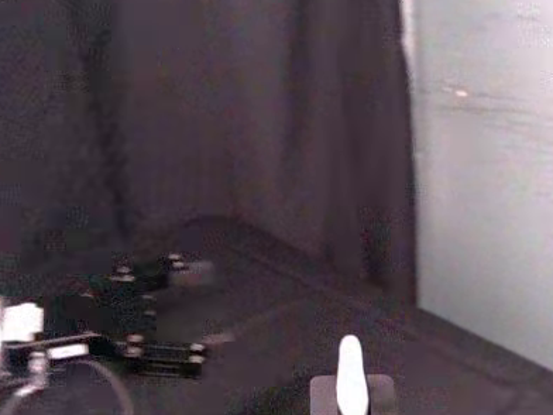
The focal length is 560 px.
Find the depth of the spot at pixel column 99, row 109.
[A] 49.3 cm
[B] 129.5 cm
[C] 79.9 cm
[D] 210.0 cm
C
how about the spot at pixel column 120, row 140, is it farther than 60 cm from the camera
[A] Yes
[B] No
A
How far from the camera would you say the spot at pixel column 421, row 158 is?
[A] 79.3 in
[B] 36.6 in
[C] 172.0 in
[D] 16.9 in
B
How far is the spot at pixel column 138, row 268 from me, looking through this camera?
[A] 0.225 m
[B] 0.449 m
B
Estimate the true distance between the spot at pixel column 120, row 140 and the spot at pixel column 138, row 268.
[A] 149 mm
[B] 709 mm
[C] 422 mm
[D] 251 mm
C
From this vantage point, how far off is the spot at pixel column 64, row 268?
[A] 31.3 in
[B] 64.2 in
A
